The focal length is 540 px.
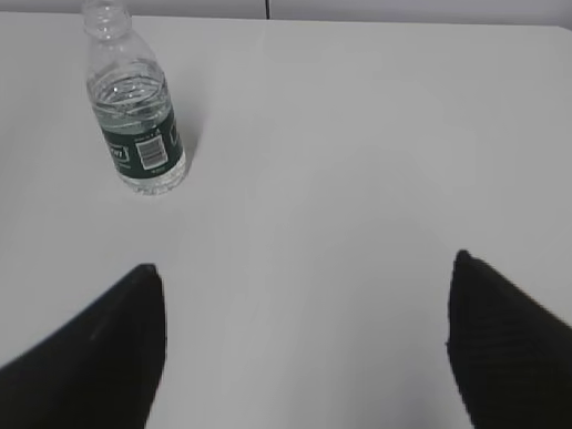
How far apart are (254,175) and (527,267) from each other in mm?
250

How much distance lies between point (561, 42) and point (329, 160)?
1.147 feet

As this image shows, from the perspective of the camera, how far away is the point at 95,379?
8.8 centimetres

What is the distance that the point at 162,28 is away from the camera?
0.65 m

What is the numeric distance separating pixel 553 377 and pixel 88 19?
37.1cm

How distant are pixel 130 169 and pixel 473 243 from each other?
29.6 centimetres

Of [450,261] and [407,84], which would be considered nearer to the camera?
[450,261]

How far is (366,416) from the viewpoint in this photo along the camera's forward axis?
14.92 inches

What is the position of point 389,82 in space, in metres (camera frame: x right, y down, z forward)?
(0.115, -0.146, 0.591)

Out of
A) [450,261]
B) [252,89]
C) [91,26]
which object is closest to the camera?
[91,26]

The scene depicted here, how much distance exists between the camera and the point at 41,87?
0.59m

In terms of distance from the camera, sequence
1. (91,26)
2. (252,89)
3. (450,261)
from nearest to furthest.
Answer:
(91,26), (450,261), (252,89)

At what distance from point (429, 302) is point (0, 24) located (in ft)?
1.94

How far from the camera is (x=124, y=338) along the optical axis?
3.90 inches

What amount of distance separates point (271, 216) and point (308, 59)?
231mm

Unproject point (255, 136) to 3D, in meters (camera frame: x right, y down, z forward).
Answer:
(-0.030, -0.078, 0.540)

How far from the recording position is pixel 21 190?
0.50m

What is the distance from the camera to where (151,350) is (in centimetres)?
11.3

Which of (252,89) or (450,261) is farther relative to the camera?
(252,89)

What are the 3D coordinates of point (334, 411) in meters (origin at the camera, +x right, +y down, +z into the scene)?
(0.033, 0.134, 0.381)

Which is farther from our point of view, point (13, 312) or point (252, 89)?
point (252, 89)

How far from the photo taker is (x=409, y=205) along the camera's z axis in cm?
48.6

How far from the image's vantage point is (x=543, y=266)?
44.6cm
